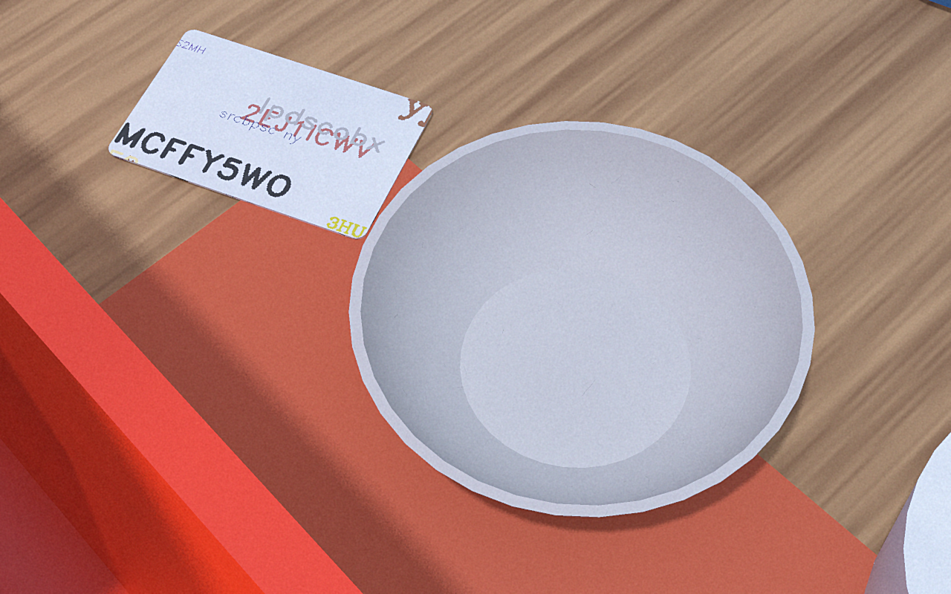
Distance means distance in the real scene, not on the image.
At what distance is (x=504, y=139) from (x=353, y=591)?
23.0 centimetres

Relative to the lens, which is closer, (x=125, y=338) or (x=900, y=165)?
(x=125, y=338)

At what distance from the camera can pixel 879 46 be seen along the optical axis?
500mm

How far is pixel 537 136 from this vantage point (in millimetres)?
436

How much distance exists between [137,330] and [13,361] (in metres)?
0.152

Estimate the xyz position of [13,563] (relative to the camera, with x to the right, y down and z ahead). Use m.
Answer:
(-0.119, 0.068, 0.403)

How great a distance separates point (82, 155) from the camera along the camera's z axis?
18.87 inches

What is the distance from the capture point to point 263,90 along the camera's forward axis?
489 mm

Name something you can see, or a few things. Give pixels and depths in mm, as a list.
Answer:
- bowl [582,318]: 440 mm

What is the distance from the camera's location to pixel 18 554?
0.405 meters

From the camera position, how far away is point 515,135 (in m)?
0.435

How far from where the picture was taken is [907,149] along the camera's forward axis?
1.569 ft

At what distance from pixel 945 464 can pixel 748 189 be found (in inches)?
3.80

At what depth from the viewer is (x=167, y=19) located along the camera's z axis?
50.8cm

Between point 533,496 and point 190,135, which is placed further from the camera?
point 190,135

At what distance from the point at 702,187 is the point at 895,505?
100mm

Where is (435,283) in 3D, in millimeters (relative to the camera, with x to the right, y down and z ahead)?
(-11, -4, 435)

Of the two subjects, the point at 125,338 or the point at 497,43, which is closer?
the point at 125,338
